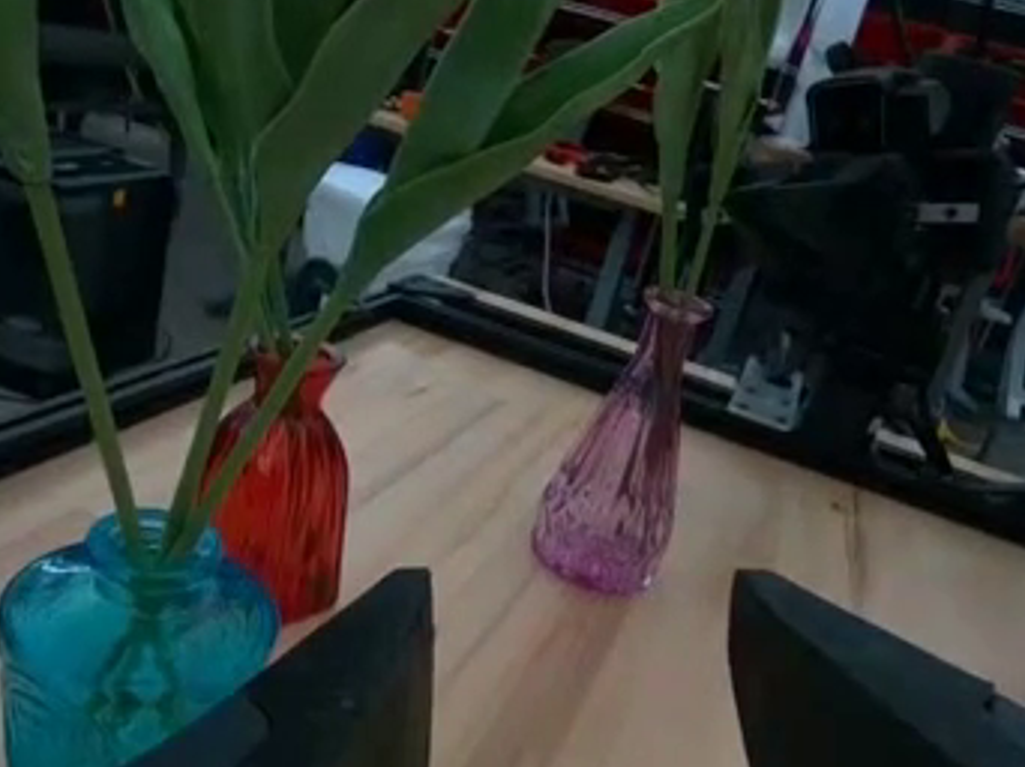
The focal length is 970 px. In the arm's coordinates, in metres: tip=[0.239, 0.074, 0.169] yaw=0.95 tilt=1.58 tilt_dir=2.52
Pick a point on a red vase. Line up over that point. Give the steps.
Red vase: pixel (280, 516)
Where the gripper would land: below the picture
Error right in the picture: about -0.068 m
Error up in the picture: about 0.246 m
Picture right, in the arm's axes = (cos(yaw), sin(yaw)) = (cos(0.95), sin(0.95)) = (0.582, 0.813)
Picture up, in the arm's axes = (-sin(yaw), cos(yaw)) = (-0.813, 0.582)
Move = error right * picture right + error up * picture up = -0.068 * (0.582, 0.813) + 0.246 * (-0.813, 0.582) = (-0.240, 0.088) m
New position = tip + move = (0.239, 0.074) + (-0.240, 0.088) = (-0.001, 0.162) m
Length of the move = sqrt((-0.240)^2 + 0.088^2) = 0.256 m
Lined up already (within 0.02 m)? 0.256 >= 0.02, so no
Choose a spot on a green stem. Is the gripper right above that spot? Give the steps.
Green stem: pixel (40, 199)
Where the gripper would land: below the picture
Error right in the picture: about -0.102 m
Error up in the picture: about 0.087 m
Picture right, in the arm's axes = (cos(yaw), sin(yaw)) = (cos(0.95), sin(0.95)) = (0.582, 0.813)
Picture up, in the arm's axes = (-sin(yaw), cos(yaw)) = (-0.813, 0.582)
Move = error right * picture right + error up * picture up = -0.102 * (0.582, 0.813) + 0.087 * (-0.813, 0.582) = (-0.130, -0.032) m
New position = tip + move = (0.239, 0.074) + (-0.130, -0.032) = (0.109, 0.042) m
Length of the move = sqrt((-0.130)^2 + (-0.032)^2) = 0.134 m
Lined up (within 0.02 m)? 0.134 >= 0.02, so no
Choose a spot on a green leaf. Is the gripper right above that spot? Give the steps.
Green leaf: pixel (388, 25)
Where the gripper would land: below the picture
Error right in the picture: about -0.048 m
Error up in the picture: about 0.095 m
Picture right, in the arm's axes = (cos(yaw), sin(yaw)) = (cos(0.95), sin(0.95)) = (0.582, 0.813)
Picture up, in the arm's axes = (-sin(yaw), cos(yaw)) = (-0.813, 0.582)
Move = error right * picture right + error up * picture up = -0.048 * (0.582, 0.813) + 0.095 * (-0.813, 0.582) = (-0.105, 0.016) m
New position = tip + move = (0.239, 0.074) + (-0.105, 0.016) = (0.134, 0.090) m
Length of the move = sqrt((-0.105)^2 + 0.016^2) = 0.106 m
Lined up (within 0.02 m)? 0.106 >= 0.02, so no
